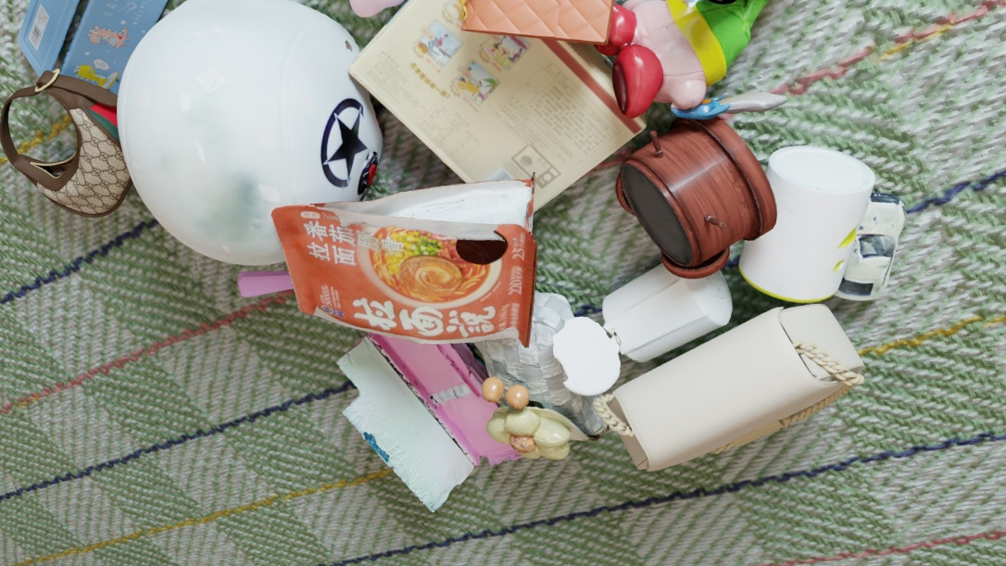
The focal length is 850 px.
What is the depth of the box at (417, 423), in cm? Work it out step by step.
Opposite edges: (367, 336), (460, 484)
Physical span ≈ 19.7 cm
Span in the image = √((460 − 367)² + (484 − 336)²) = 175 px
Depth = focal length × physical span / span in the image = 850 × 19.7 / 175 = 95.7 cm
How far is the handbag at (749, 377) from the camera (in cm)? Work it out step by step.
Opposite edges: (623, 444), (846, 334)
Physical span ≈ 22.2 cm
Span in the image = √((846 − 623)² + (444 − 334)²) = 249 px
Depth = focal length × physical span / span in the image = 850 × 22.2 / 249 = 75.8 cm
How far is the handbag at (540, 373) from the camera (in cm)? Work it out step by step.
Opposite edges: (546, 292), (587, 437)
Physical span ≈ 15.2 cm
Span in the image = √((587 − 546)² + (437 − 292)²) = 151 px
Depth = focal length × physical span / span in the image = 850 × 15.2 / 151 = 85.6 cm
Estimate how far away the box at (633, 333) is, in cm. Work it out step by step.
Opposite edges: (562, 367), (723, 276)
Physical span ≈ 16.9 cm
Span in the image = √((723 − 562)² + (367 − 276)²) = 185 px
Depth = focal length × physical span / span in the image = 850 × 16.9 / 185 = 77.6 cm
